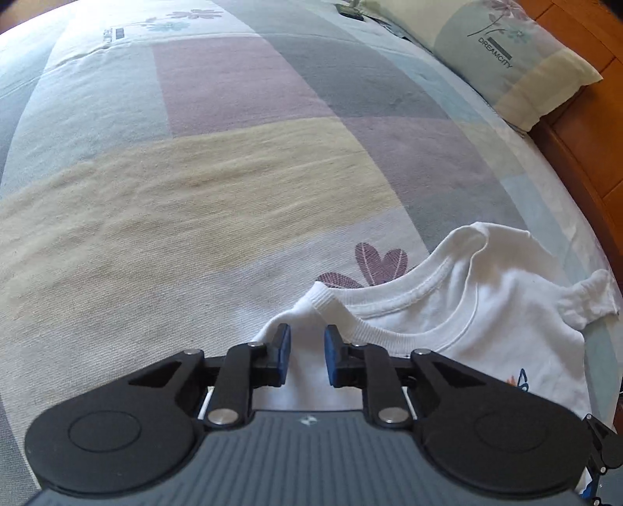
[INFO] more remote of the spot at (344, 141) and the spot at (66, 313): The spot at (344, 141)
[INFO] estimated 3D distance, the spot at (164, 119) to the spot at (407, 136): 265 mm
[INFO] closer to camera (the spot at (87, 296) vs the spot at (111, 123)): The spot at (87, 296)
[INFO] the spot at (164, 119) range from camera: 215 mm
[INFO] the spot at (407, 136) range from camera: 310 mm
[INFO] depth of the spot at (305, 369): 151 mm
